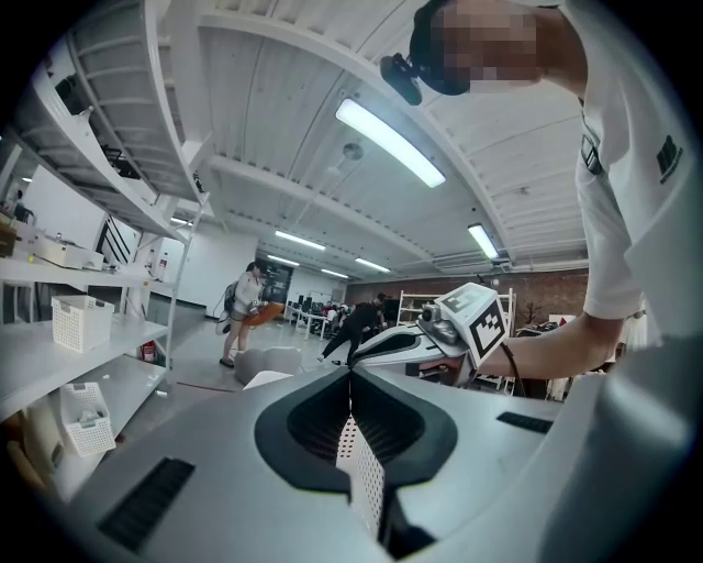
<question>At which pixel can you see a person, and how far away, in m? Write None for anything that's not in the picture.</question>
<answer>column 244, row 304, 2.0 m</answer>
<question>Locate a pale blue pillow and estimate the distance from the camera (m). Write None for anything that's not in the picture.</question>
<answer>None</answer>
